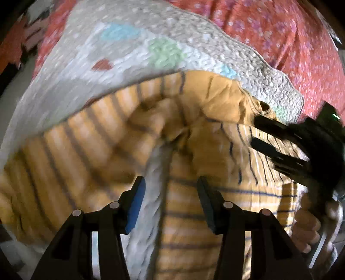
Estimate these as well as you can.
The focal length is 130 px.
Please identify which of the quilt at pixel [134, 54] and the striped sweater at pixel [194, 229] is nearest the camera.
striped sweater
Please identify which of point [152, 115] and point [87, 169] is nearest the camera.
point [87, 169]
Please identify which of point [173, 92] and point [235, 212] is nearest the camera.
point [235, 212]
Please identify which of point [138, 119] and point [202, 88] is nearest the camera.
point [138, 119]
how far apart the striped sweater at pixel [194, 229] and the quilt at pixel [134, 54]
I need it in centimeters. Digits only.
34.2
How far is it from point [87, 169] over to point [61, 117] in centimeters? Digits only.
10.1
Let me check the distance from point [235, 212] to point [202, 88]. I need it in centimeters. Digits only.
23.9
